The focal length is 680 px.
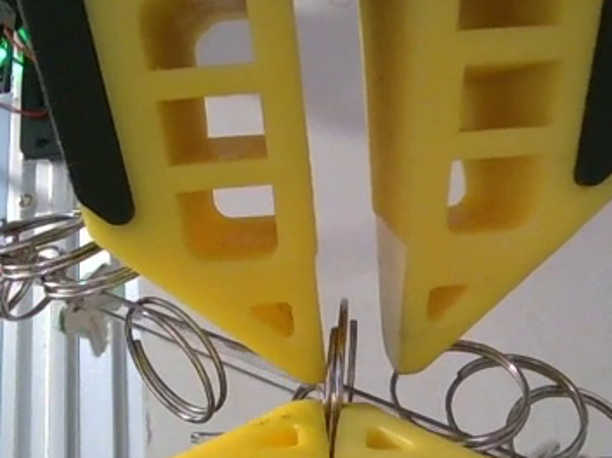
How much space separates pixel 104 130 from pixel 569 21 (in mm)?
48

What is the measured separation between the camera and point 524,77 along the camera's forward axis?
71mm

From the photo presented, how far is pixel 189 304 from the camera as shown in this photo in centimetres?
8.0

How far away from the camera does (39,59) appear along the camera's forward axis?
0.066m

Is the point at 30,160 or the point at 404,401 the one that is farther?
the point at 30,160

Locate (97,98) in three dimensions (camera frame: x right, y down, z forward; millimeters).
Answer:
(-21, -13, 67)

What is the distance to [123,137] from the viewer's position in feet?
0.228

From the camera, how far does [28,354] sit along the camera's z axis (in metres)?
0.437

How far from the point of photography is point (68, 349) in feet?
1.439

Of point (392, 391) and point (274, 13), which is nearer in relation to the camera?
point (274, 13)

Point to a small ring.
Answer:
(342, 339)

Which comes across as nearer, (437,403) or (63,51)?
(63,51)

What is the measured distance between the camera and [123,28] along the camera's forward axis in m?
0.064

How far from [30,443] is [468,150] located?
0.418 meters

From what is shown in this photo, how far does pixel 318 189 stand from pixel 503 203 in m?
0.387

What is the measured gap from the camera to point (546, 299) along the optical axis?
0.441 meters

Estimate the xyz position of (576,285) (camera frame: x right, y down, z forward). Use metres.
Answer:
(0.178, 0.037, 0.444)
